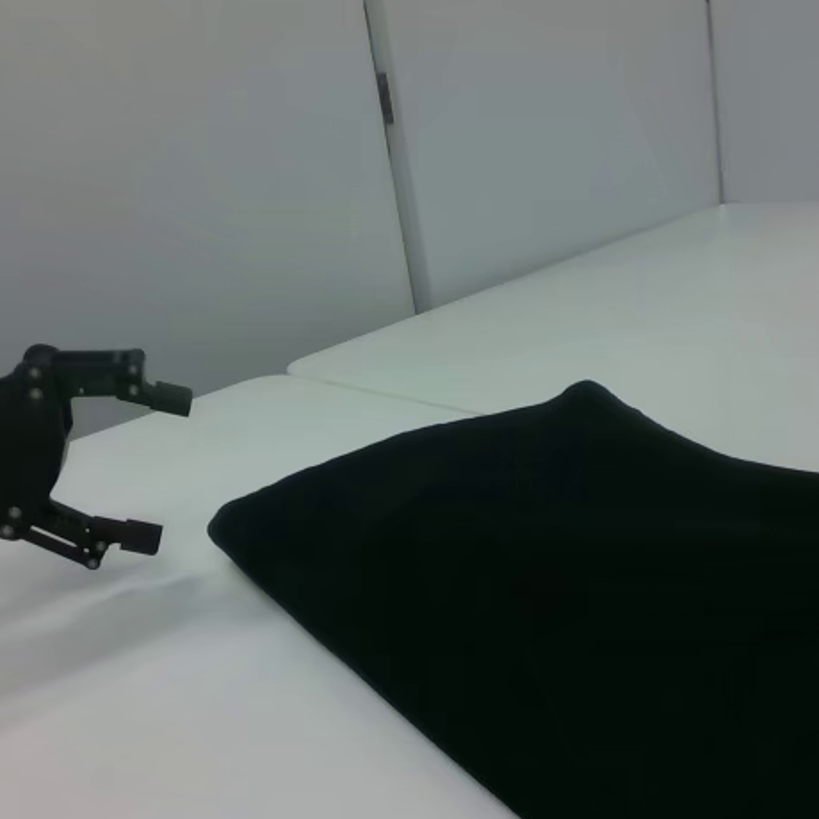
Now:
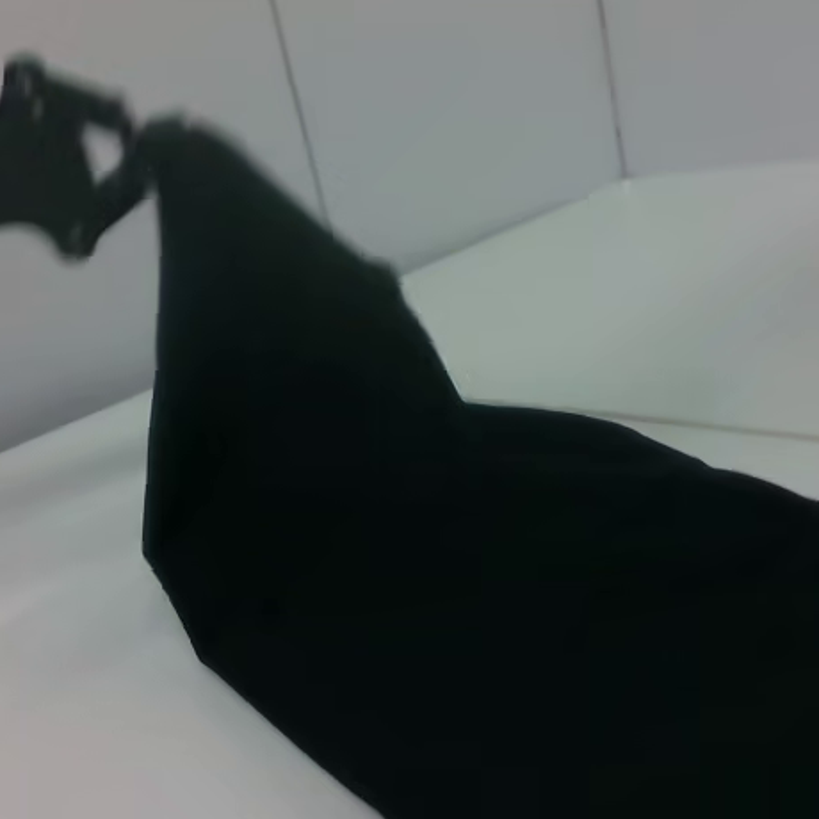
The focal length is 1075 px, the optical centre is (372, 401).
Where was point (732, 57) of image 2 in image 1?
out of view
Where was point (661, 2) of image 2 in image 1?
[775, 27]
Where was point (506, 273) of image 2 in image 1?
[592, 296]
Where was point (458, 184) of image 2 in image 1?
[549, 199]
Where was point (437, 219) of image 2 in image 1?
[524, 234]
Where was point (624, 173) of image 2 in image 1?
[721, 198]
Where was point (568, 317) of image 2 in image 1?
[656, 350]
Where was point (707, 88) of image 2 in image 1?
[816, 117]
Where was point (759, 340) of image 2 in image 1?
out of view
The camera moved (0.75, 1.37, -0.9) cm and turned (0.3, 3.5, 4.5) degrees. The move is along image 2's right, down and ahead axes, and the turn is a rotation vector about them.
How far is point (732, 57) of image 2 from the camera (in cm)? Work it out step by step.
In image 1: out of view, so can't triangulate
Estimated depth ≈ 106.6 cm
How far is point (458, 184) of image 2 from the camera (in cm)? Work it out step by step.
In image 1: (549, 199)
Lens distortion: small
With the camera's turn undone = (549, 199) rotated by (-0.3, -3.5, -4.5) degrees = (466, 196)
Parallax in y = 196 − 184 = 12 px
Pixels from centre = 196 − 401 = -205 px
Depth = (focal length × move down − pixels from centre × move ahead) / parallax = (1075 × 1.37 − (-205) × (-0.9)) / 12 = (1472.75 − 184.5) / 12 = 1288.25 / 12 = 107.4 cm
